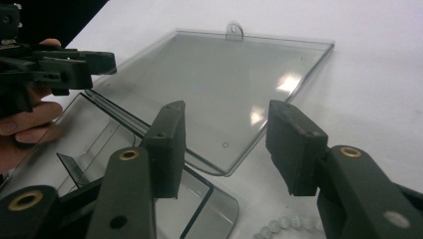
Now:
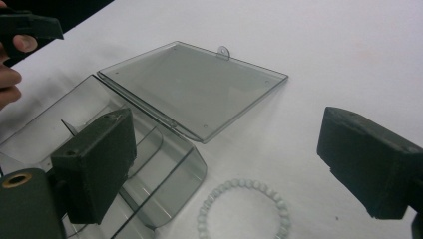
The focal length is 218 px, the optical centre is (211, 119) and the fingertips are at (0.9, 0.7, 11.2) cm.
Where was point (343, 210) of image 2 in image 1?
out of view
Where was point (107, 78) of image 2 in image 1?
[96, 94]
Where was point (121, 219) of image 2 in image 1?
out of view
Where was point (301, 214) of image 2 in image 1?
out of view
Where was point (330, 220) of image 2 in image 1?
out of view
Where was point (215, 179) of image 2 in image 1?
[254, 217]
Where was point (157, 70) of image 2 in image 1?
[157, 70]
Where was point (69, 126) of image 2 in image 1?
[64, 160]
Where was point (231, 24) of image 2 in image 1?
out of view
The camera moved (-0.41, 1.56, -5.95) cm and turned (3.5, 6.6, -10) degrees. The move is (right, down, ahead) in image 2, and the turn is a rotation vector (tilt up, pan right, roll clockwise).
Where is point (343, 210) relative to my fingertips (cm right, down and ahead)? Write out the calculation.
Match in image 1: out of view, so can't triangulate
Depth by eye: about 14.3 cm
Right of the camera: about 8.8 cm
Down from the camera: about 6.1 cm
From the fingertips = (right, down, depth) - fingertips = (8.8, 6.1, 14.3) - (0.9, 0.7, 11.2) = (7.9, 5.4, 3.1) cm
Would the fingertips close on that exact spot? no
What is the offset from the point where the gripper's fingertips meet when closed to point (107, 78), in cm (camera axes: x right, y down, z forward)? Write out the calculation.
Match in image 1: (96, 94)
Lens distortion: small
Without the rotation = (96, 94) rotated by (-3.5, -6.6, 10) degrees = (68, 83)
Disparity in x = 68 - 107 = -39 px
Pixels from centre = 68 - 211 = -143 px
Depth = (focal length * move right - pixels from centre * move ahead) / disparity = (218 * (-0.41) - (-143) * (-5.95)) / (-39) = (-89.38 - 850.85) / (-39) = -940.23 / (-39) = 24.1 cm
Right of the camera = (x - centre x) * depth / focal length = (107 - 211) * 24.1 / 218 = -11.5 cm
Down from the camera = (y - centre y) * depth / focal length = (78 - 119) * 24.1 / 218 = -4.5 cm
From the fingertips = (right, down, depth) - fingertips = (-11.5, -4.5, 24.1) - (0.9, 0.7, 11.2) = (-12.4, -5.2, 12.9) cm
Would the fingertips close on that exact spot? no
